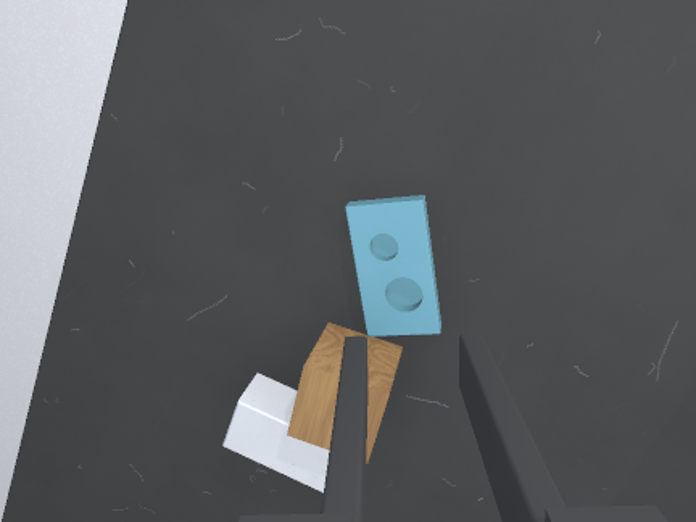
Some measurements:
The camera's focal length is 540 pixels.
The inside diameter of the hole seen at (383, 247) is 0.013 meters.
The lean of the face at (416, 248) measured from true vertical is 90 deg.
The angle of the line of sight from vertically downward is 27 deg.
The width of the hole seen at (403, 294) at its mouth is 0.017 meters.
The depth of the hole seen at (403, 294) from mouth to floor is 0.006 meters.
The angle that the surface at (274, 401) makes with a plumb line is 0 deg.
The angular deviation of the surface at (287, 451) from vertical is 90 deg.
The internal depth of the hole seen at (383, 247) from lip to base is 0.005 meters.
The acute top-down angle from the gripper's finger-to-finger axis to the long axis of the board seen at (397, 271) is 82 deg.
